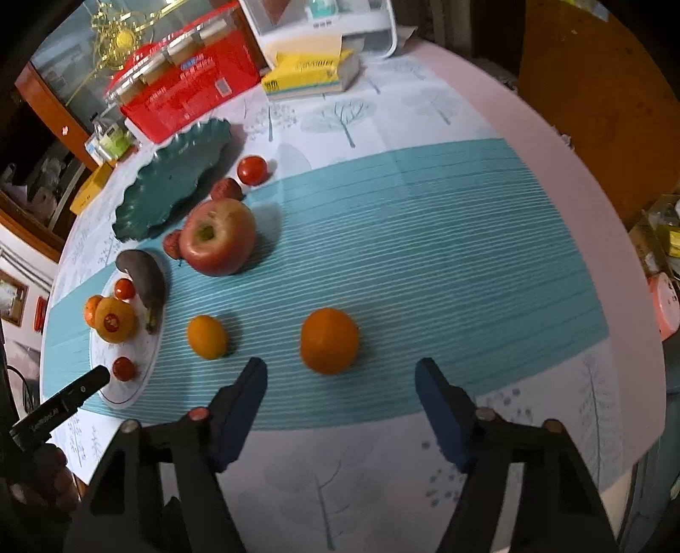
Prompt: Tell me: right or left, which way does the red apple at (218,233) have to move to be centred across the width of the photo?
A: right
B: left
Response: A

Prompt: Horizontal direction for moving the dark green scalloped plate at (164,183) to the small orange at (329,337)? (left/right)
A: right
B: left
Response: A

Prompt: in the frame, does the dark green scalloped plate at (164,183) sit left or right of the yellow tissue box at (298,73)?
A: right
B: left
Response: B

